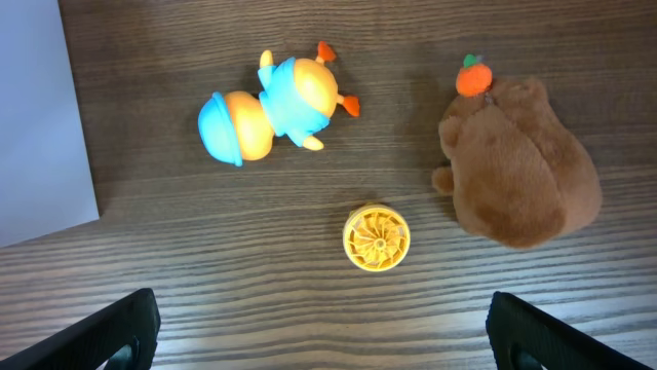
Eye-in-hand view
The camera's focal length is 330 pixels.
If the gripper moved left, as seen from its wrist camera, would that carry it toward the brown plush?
no
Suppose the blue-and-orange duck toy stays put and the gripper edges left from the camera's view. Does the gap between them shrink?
yes
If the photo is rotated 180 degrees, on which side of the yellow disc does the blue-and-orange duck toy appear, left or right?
right
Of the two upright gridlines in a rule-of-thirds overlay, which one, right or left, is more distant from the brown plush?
left
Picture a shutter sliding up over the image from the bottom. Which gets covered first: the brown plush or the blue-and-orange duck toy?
the brown plush
